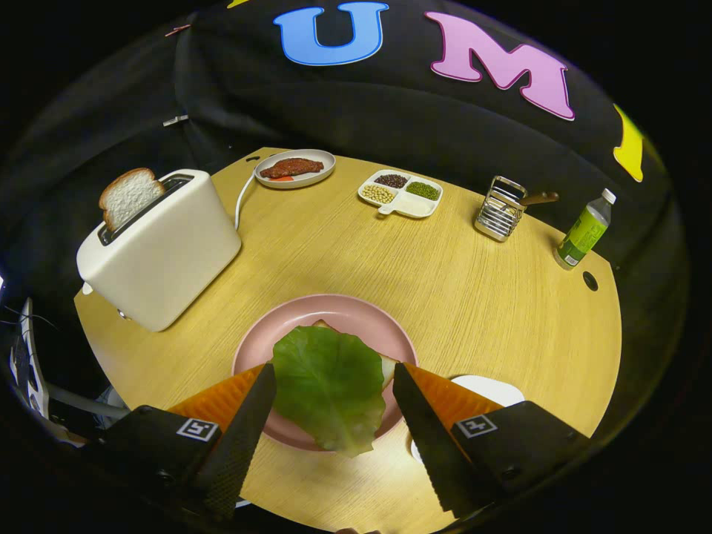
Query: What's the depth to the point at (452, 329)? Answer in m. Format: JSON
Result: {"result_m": 0.290}
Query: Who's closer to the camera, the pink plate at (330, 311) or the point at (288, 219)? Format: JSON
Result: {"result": "pink plate at (330, 311)"}
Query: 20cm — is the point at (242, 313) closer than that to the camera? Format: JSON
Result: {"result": false}
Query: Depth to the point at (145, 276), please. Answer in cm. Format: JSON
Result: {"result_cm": 20.7}
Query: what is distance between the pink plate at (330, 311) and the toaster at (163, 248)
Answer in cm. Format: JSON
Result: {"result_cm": 22.5}
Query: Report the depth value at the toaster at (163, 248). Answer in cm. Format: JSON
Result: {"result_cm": 22.0}
